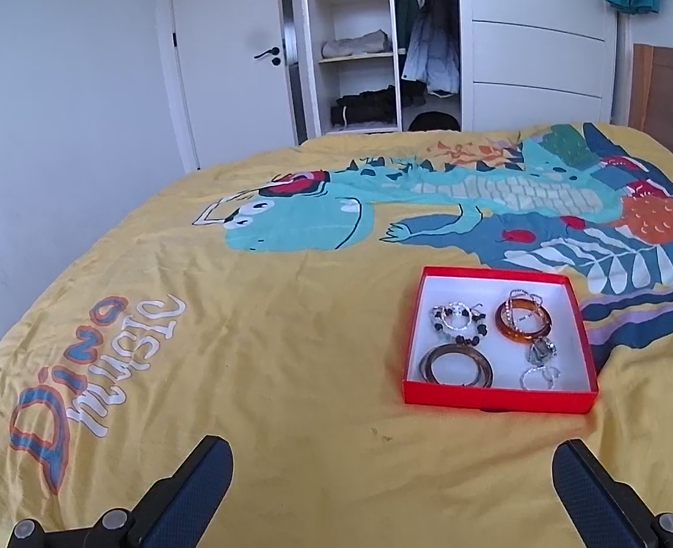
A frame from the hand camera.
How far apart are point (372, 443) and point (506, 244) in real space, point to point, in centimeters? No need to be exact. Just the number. 43
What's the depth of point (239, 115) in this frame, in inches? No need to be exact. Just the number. 86
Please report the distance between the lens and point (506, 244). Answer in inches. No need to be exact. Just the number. 23
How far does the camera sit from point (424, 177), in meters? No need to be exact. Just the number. 0.90
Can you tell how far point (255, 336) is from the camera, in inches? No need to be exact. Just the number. 20
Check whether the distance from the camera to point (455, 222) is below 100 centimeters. Yes
